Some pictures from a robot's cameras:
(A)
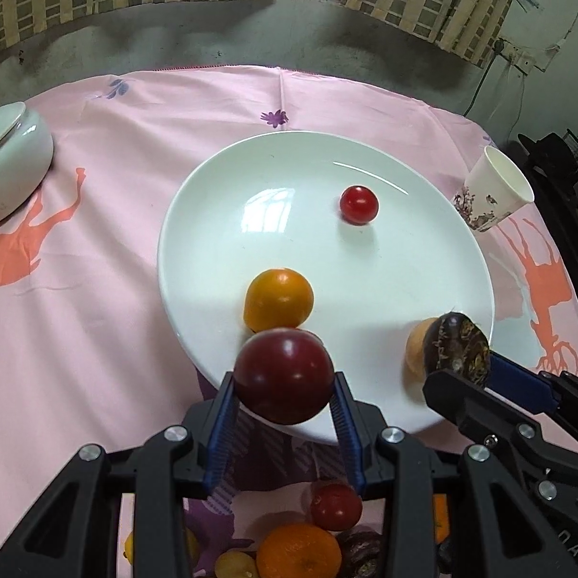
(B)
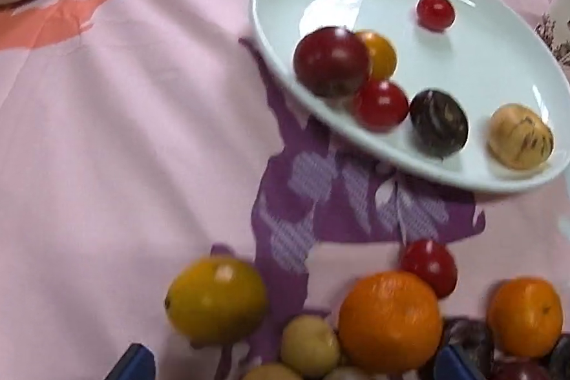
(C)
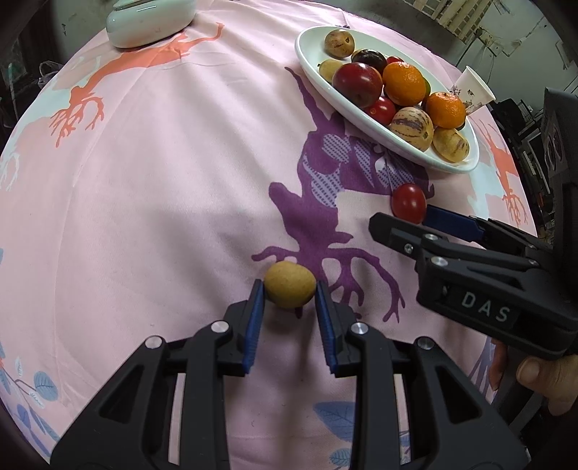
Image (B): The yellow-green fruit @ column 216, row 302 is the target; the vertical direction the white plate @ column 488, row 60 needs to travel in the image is down.
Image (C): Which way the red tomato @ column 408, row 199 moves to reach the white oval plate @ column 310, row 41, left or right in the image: left.
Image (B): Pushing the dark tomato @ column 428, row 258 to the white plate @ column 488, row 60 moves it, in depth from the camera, farther
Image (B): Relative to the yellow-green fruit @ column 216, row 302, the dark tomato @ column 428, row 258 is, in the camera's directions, 3.7 inches right, 0.6 inches up and 1.2 inches forward.
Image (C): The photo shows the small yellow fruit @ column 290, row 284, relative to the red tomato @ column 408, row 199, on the left.
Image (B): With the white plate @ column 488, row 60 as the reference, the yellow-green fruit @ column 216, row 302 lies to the left in the picture.
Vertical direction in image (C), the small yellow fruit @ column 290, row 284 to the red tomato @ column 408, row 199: up.
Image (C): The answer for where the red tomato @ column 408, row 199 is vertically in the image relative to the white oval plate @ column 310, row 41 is down.
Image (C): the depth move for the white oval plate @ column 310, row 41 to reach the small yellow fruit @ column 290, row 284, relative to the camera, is closer
